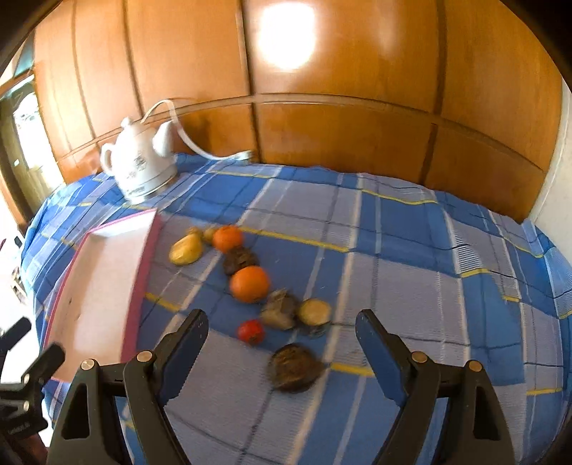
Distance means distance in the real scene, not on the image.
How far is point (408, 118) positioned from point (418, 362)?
0.44 m

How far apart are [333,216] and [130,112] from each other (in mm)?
698

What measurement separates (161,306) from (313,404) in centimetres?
20.7

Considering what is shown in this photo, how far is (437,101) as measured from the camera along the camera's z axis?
0.883 feet

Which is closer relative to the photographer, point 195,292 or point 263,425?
point 263,425

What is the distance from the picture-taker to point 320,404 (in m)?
0.16

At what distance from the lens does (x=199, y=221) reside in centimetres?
34.7

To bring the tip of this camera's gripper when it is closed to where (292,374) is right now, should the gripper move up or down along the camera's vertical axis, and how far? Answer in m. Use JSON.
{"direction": "down", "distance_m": 0.069}

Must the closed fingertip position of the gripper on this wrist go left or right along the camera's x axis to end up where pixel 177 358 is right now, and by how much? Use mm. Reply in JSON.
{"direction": "left", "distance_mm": 42}

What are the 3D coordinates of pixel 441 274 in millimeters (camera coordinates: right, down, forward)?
(222, 34, 246)

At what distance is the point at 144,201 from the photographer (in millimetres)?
420

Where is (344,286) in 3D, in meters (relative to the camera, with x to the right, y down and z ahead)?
(0.075, 0.043, 0.251)

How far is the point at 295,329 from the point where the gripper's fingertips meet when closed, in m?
0.10

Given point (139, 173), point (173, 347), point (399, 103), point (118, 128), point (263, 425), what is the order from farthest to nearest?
point (118, 128), point (139, 173), point (399, 103), point (263, 425), point (173, 347)

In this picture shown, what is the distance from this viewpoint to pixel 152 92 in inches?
16.26

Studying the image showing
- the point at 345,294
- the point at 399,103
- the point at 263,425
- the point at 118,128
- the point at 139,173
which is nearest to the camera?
the point at 263,425

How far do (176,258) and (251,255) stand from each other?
0.346 ft

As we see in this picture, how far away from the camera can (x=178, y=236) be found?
32.3 centimetres

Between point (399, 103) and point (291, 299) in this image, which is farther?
point (399, 103)

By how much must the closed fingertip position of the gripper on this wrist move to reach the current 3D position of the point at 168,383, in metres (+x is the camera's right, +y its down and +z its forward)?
(-0.042, 0.012, -0.068)

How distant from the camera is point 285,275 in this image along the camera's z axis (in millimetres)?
268

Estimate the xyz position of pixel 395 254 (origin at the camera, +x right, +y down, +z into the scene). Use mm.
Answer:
(158, 7, 277)

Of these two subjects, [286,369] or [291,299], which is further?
[291,299]

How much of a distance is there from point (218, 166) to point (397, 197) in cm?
40.2

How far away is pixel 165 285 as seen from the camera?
0.851 ft

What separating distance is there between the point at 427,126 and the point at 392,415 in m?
0.48

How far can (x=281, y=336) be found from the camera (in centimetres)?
21.4
